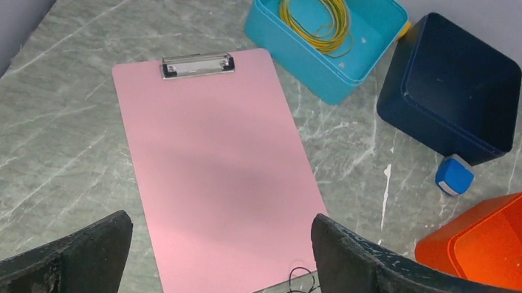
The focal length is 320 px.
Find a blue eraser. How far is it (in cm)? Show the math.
Pixel: (454, 173)
Endpoints: (444, 191), (464, 160)
Size in pixels = √((464 - 444)² + (191 - 160)²) = 37 px
Actual size ≈ 5.6 cm
Depth = focal length × actual size / size in pixels = 320 × 5.6 / 37 = 48.4 cm
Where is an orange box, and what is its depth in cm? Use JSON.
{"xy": [487, 249], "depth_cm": 45.2}
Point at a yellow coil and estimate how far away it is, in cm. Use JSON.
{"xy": [326, 40], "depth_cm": 48.0}
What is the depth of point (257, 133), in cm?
41.7
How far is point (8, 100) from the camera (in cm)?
35.7
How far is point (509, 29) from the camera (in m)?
0.510
